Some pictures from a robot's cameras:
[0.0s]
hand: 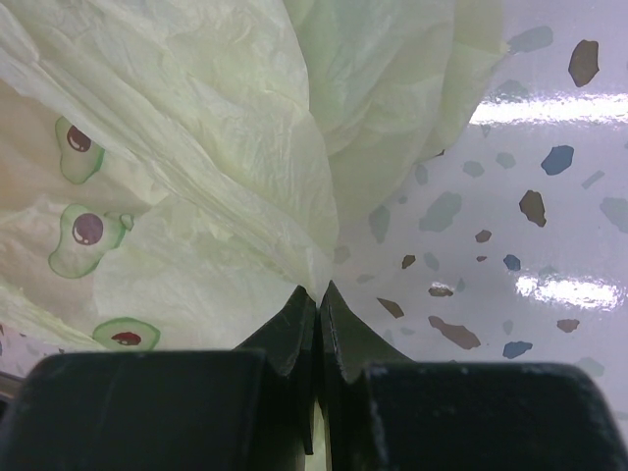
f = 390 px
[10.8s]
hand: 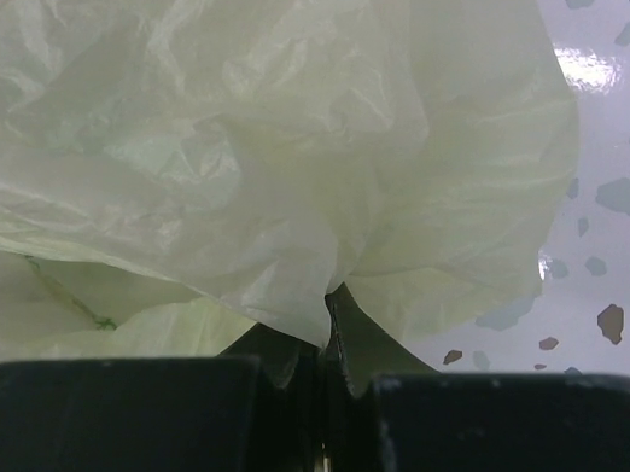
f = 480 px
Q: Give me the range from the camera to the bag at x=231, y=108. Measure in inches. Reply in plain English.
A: Looks like 6.0 in.
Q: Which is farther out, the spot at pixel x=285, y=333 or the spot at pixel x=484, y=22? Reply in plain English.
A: the spot at pixel x=484, y=22
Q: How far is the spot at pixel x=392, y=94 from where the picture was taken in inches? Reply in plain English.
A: About 6.1 in from the camera.
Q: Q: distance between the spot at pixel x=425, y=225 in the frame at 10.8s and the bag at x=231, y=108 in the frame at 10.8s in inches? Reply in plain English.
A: Roughly 3.2 in in a straight line.
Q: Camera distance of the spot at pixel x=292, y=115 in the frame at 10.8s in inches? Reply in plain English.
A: Roughly 5.9 in from the viewpoint.
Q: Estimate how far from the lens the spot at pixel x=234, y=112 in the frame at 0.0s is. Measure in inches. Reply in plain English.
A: 6.1 in from the camera.
